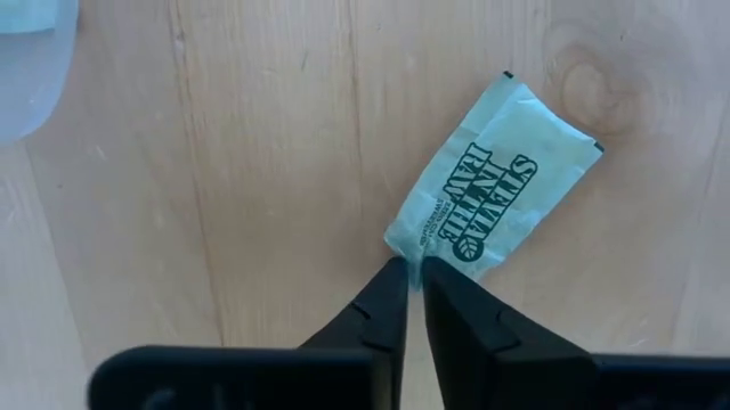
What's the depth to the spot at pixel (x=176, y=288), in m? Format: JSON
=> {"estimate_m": 0.103}
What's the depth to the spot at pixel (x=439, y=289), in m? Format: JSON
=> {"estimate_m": 0.081}
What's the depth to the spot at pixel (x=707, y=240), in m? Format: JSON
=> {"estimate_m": 0.096}
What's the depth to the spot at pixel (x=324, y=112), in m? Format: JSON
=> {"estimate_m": 0.089}
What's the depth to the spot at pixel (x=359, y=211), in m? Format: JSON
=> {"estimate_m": 0.096}
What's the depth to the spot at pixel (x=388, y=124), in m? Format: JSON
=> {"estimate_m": 0.090}
